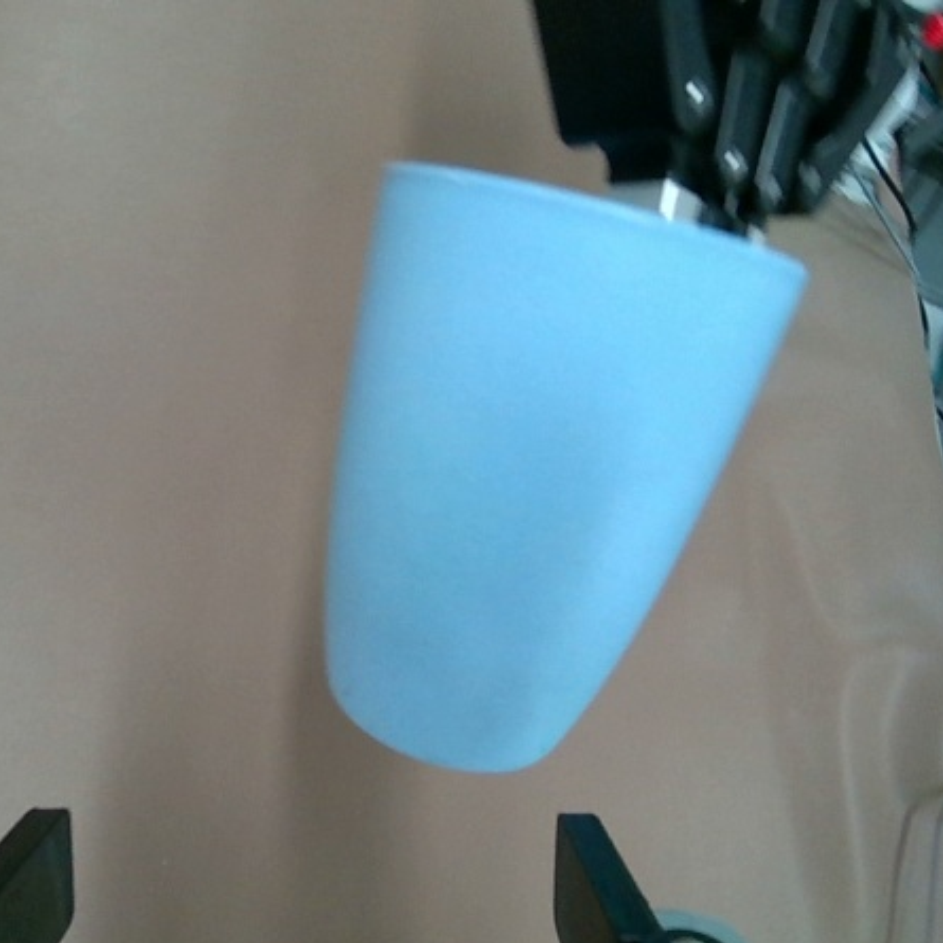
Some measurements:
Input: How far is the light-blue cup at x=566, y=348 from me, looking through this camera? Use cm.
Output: 17.3 cm.
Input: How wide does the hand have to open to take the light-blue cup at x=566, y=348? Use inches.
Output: 3.5 in.
